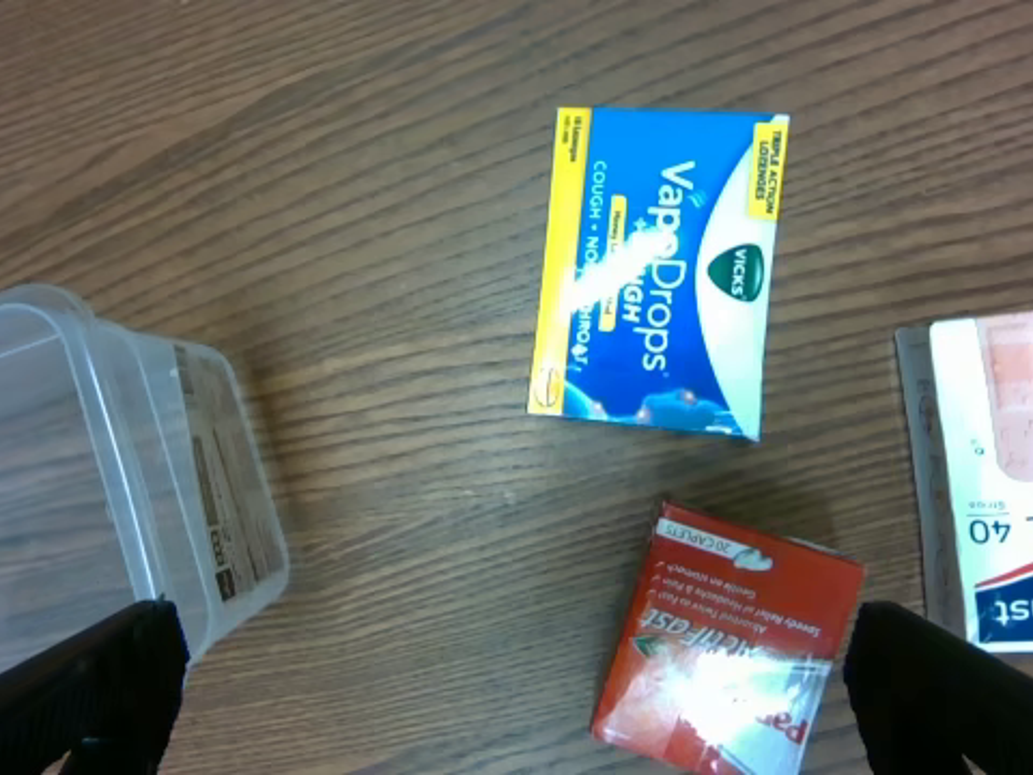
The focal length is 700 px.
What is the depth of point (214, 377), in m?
0.276
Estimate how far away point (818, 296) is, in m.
0.261
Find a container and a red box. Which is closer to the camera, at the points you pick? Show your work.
Container: at (46, 483), depth ≈ 31.1 cm
Red box: at (743, 601), depth ≈ 23.4 cm
Compare the depths: 23.4 < 31.1
Closer: red box
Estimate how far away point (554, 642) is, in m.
0.275
